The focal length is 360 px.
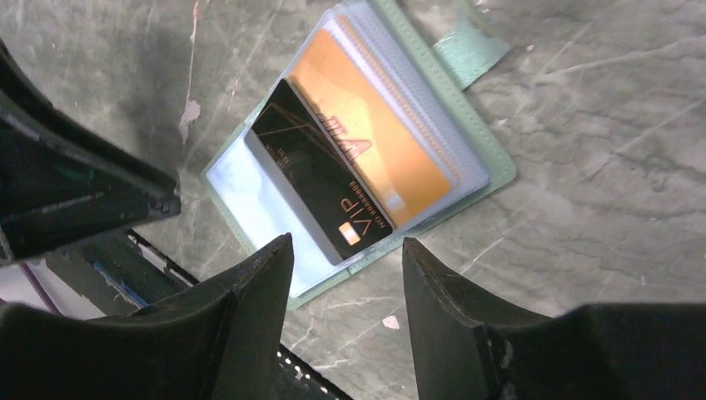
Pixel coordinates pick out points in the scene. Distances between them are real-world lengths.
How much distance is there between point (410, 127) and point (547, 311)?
10.1 centimetres

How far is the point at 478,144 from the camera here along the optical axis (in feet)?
0.494

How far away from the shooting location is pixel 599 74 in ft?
0.411

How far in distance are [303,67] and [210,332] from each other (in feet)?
0.403

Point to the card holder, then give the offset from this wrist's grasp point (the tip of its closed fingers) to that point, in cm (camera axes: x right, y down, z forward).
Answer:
[491, 162], offset (6.1, -3.3, 0.1)

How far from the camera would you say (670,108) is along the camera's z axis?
0.391 ft

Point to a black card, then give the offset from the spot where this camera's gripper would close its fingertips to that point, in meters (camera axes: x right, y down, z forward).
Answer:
(320, 171), offset (-0.013, -0.032, 0.023)

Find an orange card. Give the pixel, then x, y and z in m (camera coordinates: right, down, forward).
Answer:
(379, 137), at (0.008, -0.025, 0.152)

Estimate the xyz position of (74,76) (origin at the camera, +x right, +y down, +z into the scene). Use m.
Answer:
(-0.220, -0.094, 0.275)

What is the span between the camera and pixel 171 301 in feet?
0.270

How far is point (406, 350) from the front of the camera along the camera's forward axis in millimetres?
201

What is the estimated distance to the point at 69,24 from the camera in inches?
10.21

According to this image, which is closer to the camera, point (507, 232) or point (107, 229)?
point (507, 232)

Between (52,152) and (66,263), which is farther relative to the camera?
(66,263)

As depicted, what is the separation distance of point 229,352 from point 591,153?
0.448 ft

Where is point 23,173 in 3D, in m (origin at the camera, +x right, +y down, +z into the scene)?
(-0.163, -0.012, 0.173)

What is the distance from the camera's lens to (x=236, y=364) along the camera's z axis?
0.265ft

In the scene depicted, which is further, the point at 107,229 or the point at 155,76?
the point at 155,76

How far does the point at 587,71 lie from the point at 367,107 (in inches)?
3.21

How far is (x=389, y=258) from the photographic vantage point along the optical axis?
18.8 cm
